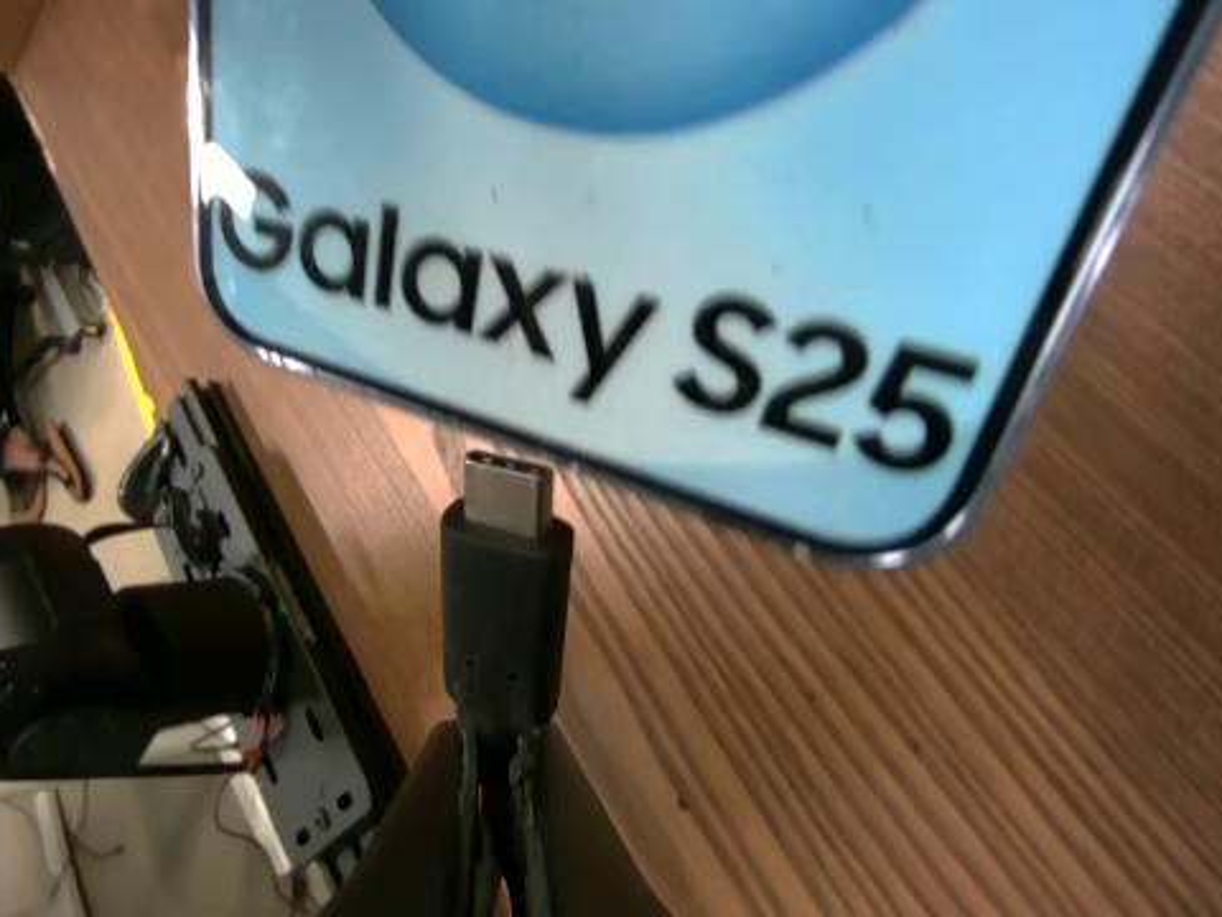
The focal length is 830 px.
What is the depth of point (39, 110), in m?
0.609
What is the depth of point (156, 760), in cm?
33.2
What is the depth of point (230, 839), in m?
1.647
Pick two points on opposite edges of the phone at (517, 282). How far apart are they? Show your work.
True size ≈ 6.8 cm
Edges: (204, 282), (1093, 282)
Size in pixels = 1093 - 204 = 889 px
